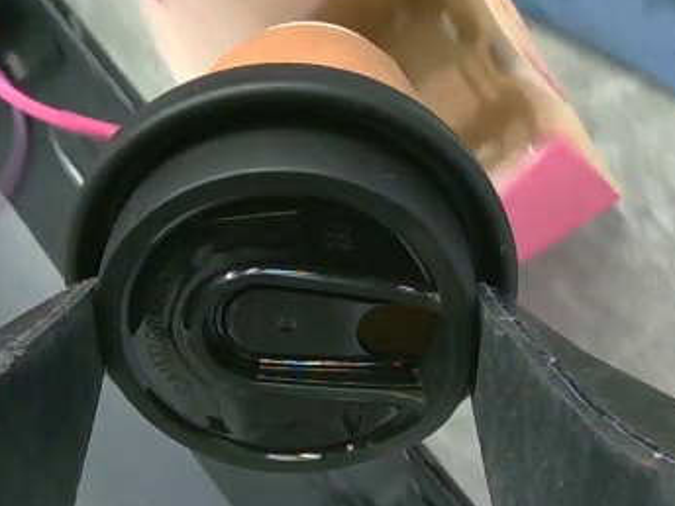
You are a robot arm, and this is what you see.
range the spot at <118, 283> to the spot at <362, 473> (m) ... 0.400
lens-to-spot at <118, 283> distance (m) ... 0.136
the spot at <467, 267> ↔ the spot at <477, 257> distance (m) ... 0.012
measured distance the spot at <389, 426> to the spot at <571, 0> (m) ... 0.443
camera depth of the spot at <363, 157> (m) ... 0.130
the spot at <467, 267> z distance from camera (m) ... 0.136
the spot at <362, 473> distance to camera (m) ... 0.508
distance camera to the spot at <389, 426> (m) ... 0.152
